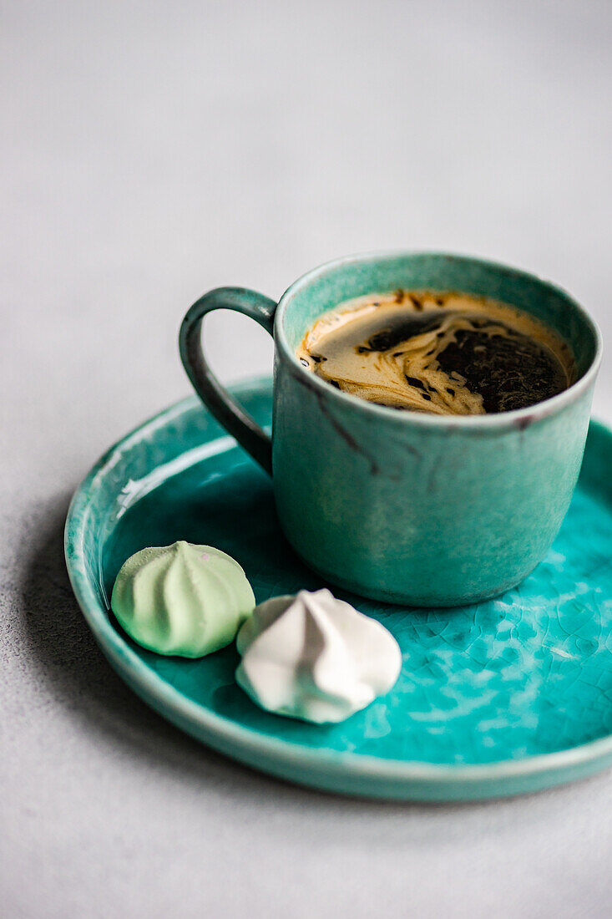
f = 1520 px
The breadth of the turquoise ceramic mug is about 8.5 cm.
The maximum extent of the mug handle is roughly 5.0 cm.
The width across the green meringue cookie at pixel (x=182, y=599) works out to 3.4 cm.
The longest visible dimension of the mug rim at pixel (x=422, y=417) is 7.3 cm.
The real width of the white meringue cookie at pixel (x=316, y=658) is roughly 3.7 cm.
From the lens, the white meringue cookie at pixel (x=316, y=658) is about 34.3 cm away.
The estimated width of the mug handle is 2.4 cm.
